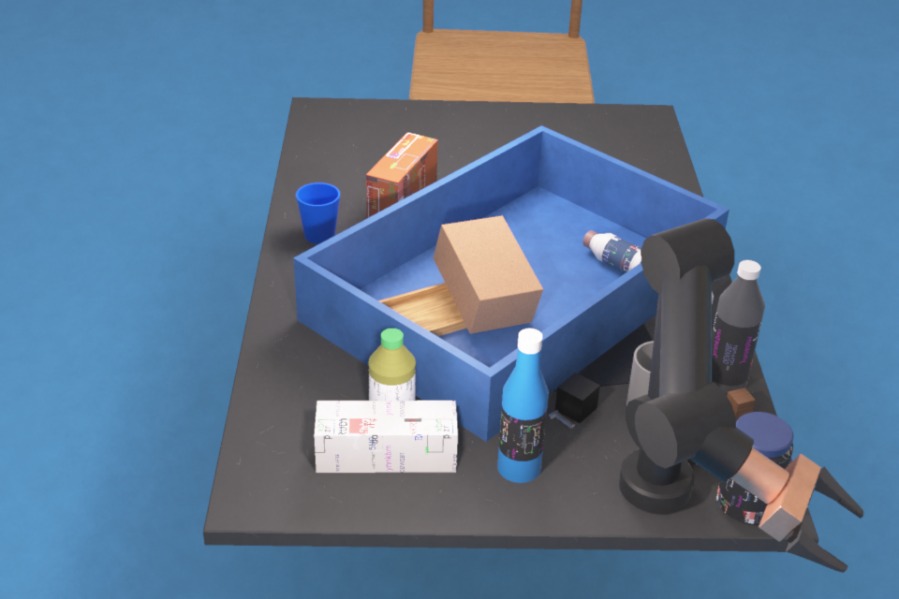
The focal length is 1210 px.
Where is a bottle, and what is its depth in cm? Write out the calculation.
Pixel: (391, 370)
Endpoints: (392, 328), (392, 400)
Size in the image = 400 - 328 = 72 px
Actual size ≈ 10.0 cm
Distance from the camera = focal length · actual size / size in the image = 1210 · 10.0 / 72 = 168.1 cm
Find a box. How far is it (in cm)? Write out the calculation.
Pixel: (386, 436)
Endpoints: (315, 436), (457, 436)
Size in the image = 457 - 315 = 142 px
Actual size ≈ 19.0 cm
Distance from the camera = focal length · actual size / size in the image = 1210 · 19.0 / 142 = 161.9 cm
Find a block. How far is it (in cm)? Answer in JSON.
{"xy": [741, 401], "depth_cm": 174.6}
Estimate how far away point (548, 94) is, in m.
2.880
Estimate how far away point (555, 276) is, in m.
2.029
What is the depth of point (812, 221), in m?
3.317
